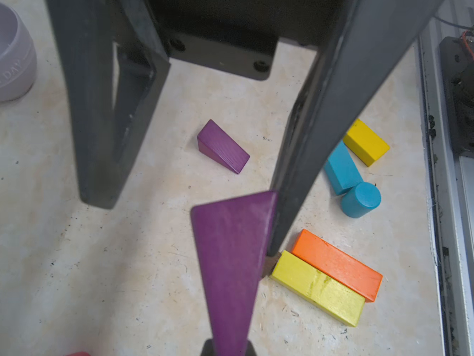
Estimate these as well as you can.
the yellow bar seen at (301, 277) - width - 2.8 cm
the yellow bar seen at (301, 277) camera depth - 23.1 cm
